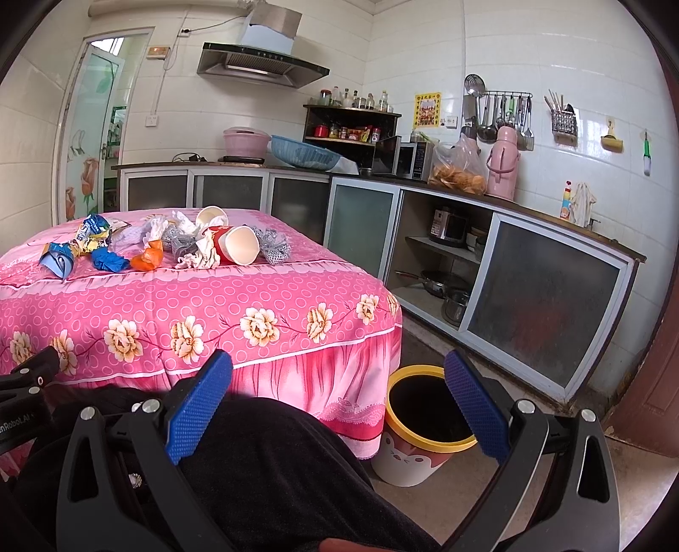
the spot at (534, 395) depth (from camera) - 0.75 m
the spot at (133, 219) depth (from camera) - 0.58 m
the spot at (219, 83) depth (from camera) - 1.45 m
the spot at (444, 64) depth (from camera) - 1.36 m
the spot at (505, 116) depth (from camera) - 1.13 m
the spot at (408, 293) depth (from camera) - 1.44 m
the spot at (206, 82) z distance from camera - 1.39 m
